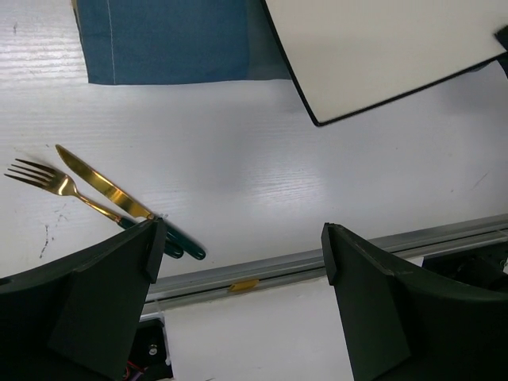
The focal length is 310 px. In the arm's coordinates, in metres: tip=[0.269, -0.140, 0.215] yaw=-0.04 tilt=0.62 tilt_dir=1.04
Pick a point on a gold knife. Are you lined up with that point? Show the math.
Gold knife: pixel (103, 190)
Spot straight below the gripper: (188, 147)
Gap right in the picture ~ -0.090 m
Gap up in the picture ~ -0.041 m
Picture right, in the arm's axes = (cos(yaw), sin(yaw)) = (cos(-0.04), sin(-0.04)) = (0.999, -0.040)
Picture up, in the arm's axes = (-sin(yaw), cos(yaw)) = (0.040, 0.999)
Move = gap right * picture right + gap up * picture up = -0.090 * (0.999, -0.040) + (-0.041) * (0.040, 0.999) = (-0.092, -0.037) m
Goal = tip + move = (0.269, -0.140) + (-0.092, -0.037) = (0.177, -0.177) m
Distance to move = sqrt((-0.092)**2 + (-0.037)**2) = 0.099 m
Lined up (within 0.02 m)? 0.099 >= 0.02, so no
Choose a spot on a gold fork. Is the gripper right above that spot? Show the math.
Gold fork: pixel (48, 181)
Spot straight below the gripper: (188, 147)
Gap right in the picture ~ -0.138 m
Gap up in the picture ~ -0.026 m
Picture right, in the arm's axes = (cos(yaw), sin(yaw)) = (cos(-0.04), sin(-0.04)) = (0.999, -0.040)
Picture up, in the arm's axes = (-sin(yaw), cos(yaw)) = (0.040, 0.999)
Move = gap right * picture right + gap up * picture up = -0.138 * (0.999, -0.040) + (-0.026) * (0.040, 0.999) = (-0.139, -0.020) m
Goal = tip + move = (0.269, -0.140) + (-0.139, -0.020) = (0.130, -0.160) m
Distance to move = sqrt((-0.139)**2 + (-0.020)**2) = 0.140 m
Lined up (within 0.02 m)? 0.140 >= 0.02, so no
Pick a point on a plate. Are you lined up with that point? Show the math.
Plate: pixel (381, 48)
Spot straight below the gripper: (188, 147)
Gap right in the picture ~ 0.150 m
Gap up in the picture ~ 0.093 m
Picture right, in the arm's axes = (cos(yaw), sin(yaw)) = (cos(-0.04), sin(-0.04)) = (0.999, -0.040)
Picture up, in the arm's axes = (-sin(yaw), cos(yaw)) = (0.040, 0.999)
Move = gap right * picture right + gap up * picture up = 0.150 * (0.999, -0.040) + 0.093 * (0.040, 0.999) = (0.154, 0.087) m
Goal = tip + move = (0.269, -0.140) + (0.154, 0.087) = (0.423, -0.053) m
Distance to move = sqrt(0.154**2 + 0.087**2) = 0.177 m
Lined up (within 0.02 m)? 0.177 >= 0.02, so no
